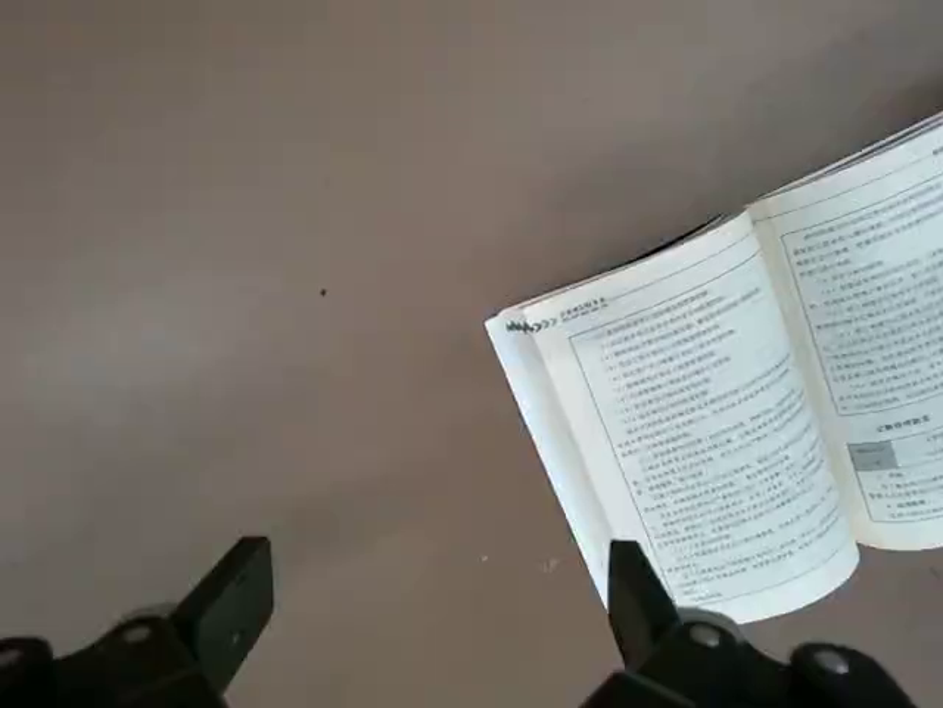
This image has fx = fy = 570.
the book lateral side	right
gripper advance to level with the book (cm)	17
